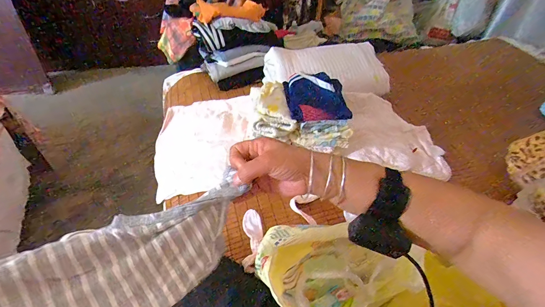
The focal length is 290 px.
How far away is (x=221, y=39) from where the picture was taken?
3.395 feet

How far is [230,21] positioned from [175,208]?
34.00 inches

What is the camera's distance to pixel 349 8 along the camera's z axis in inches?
65.96

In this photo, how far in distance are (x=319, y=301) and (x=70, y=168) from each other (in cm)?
151.5

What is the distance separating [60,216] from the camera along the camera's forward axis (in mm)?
1406

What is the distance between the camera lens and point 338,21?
1.891 metres

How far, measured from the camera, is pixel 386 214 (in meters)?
0.358

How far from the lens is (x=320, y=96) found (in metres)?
0.793

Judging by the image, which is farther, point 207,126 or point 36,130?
point 36,130

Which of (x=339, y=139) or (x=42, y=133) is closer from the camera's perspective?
(x=339, y=139)

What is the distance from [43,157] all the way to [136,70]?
2.125 feet

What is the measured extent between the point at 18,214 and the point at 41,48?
0.839 metres

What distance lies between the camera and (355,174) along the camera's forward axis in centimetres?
37.8

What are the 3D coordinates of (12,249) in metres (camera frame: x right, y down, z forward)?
(-1.041, 0.384, 1.149)

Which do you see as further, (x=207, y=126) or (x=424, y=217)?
(x=207, y=126)

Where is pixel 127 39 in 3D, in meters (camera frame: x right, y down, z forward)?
(-0.804, -0.631, 1.590)

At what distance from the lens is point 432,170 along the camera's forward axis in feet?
2.784

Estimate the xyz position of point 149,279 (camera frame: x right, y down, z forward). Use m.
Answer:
(-0.142, 0.146, 0.333)

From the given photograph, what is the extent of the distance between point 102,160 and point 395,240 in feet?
5.277

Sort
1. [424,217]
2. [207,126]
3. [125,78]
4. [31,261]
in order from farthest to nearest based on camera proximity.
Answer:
[125,78]
[207,126]
[424,217]
[31,261]

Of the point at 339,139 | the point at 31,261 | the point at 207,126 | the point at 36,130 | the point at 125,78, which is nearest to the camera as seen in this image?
the point at 31,261

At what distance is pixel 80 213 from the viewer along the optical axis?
1.466 metres

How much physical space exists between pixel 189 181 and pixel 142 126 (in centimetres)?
97.9
